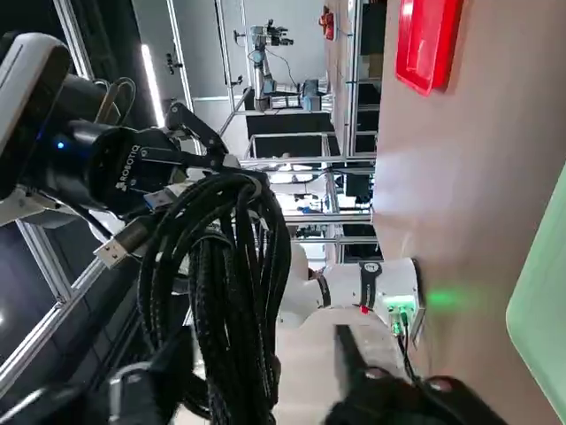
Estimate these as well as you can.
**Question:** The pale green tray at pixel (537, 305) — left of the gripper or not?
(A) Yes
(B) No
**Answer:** B

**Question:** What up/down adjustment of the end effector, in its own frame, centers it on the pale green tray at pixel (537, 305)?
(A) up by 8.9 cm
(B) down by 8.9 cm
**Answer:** B

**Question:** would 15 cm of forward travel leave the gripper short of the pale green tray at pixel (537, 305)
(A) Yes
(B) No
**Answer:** A

